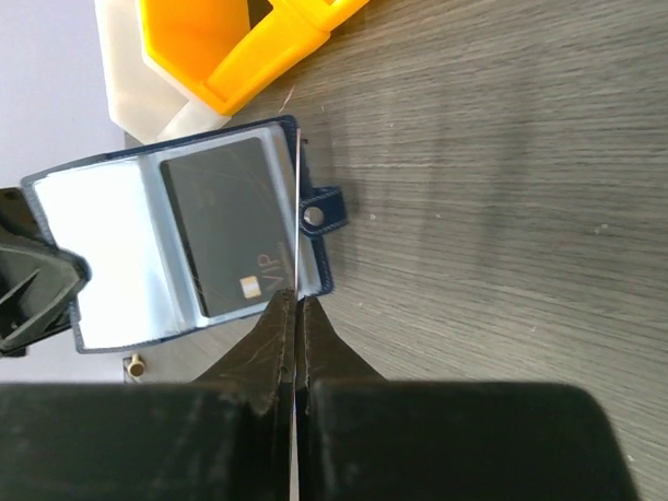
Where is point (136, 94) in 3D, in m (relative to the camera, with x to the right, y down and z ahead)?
(-0.172, -0.135, 0.398)

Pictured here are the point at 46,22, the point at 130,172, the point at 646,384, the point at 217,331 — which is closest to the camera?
the point at 646,384

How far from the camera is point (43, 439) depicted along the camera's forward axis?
0.031m

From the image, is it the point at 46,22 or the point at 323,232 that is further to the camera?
the point at 46,22

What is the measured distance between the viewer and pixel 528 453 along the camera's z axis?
3.2 cm

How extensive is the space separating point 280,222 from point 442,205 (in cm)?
8.1

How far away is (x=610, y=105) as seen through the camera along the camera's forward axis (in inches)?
6.53

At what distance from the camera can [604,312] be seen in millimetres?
174

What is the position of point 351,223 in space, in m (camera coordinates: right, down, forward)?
(0.010, -0.016, 0.279)

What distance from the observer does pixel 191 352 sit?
515 millimetres

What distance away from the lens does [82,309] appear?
249mm

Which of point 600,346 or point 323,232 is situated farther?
point 323,232

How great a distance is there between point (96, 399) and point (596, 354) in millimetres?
186

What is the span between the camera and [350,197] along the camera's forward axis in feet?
0.912

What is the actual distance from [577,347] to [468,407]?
172mm

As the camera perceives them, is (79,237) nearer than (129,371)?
Yes

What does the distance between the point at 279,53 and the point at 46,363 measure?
665 millimetres

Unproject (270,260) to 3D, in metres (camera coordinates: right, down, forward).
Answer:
(-0.034, 0.005, 0.247)

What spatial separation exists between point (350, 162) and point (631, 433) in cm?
18.2

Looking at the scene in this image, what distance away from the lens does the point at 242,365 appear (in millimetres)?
86

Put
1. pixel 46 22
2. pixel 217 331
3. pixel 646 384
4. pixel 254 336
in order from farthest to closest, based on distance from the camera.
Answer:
pixel 46 22
pixel 217 331
pixel 646 384
pixel 254 336

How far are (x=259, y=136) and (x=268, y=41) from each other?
2.33 inches

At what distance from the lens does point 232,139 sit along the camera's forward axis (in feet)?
0.773
